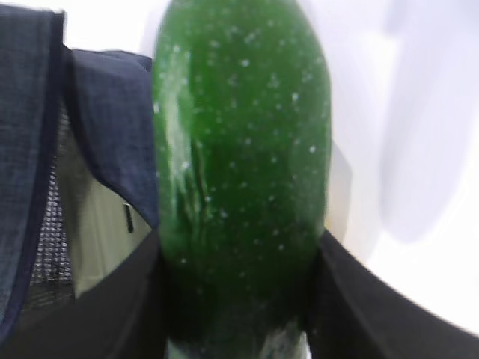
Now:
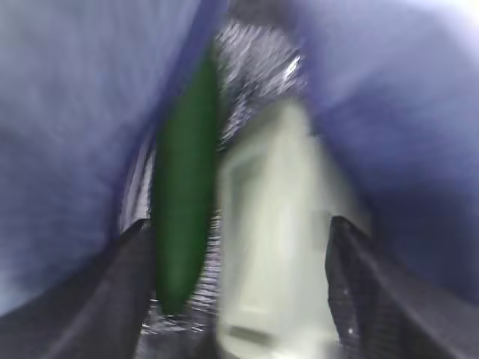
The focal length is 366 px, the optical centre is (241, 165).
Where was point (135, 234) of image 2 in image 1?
on the gripper
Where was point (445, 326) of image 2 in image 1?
on the gripper
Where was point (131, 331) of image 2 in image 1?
on the gripper
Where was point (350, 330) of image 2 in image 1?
on the gripper
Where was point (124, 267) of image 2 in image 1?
on the gripper
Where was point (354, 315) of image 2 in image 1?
on the gripper
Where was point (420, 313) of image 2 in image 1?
on the gripper
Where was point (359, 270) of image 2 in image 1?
on the gripper
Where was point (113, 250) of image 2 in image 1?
on the gripper
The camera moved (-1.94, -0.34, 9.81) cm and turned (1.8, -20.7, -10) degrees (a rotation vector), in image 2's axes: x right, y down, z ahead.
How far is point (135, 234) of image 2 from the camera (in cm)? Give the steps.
In image 1: it moves with the camera, so can't triangulate
Depth by eye ~ 10.2 cm
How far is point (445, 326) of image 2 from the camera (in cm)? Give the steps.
In image 1: it moves with the camera, so can't triangulate
Depth by eye ~ 6.4 cm
